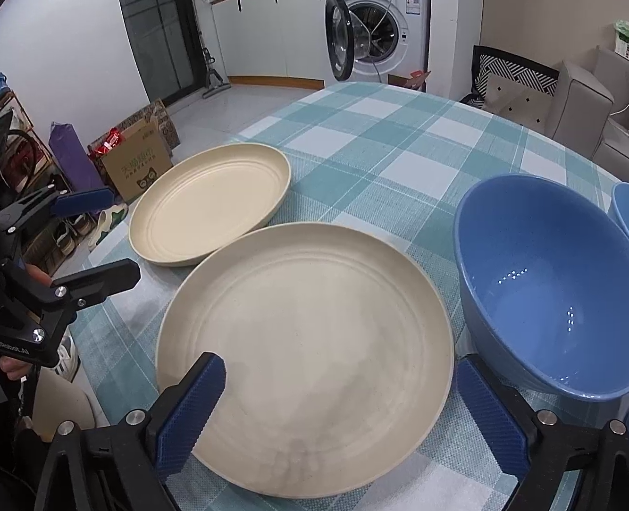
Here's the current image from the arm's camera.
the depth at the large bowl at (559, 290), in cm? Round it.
16 cm
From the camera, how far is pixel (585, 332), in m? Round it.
0.13 m
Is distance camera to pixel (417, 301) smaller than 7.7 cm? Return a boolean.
false
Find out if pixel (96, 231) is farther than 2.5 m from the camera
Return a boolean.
false
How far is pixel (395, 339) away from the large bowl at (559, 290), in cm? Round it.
14 cm
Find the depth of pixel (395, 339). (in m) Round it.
0.18 m
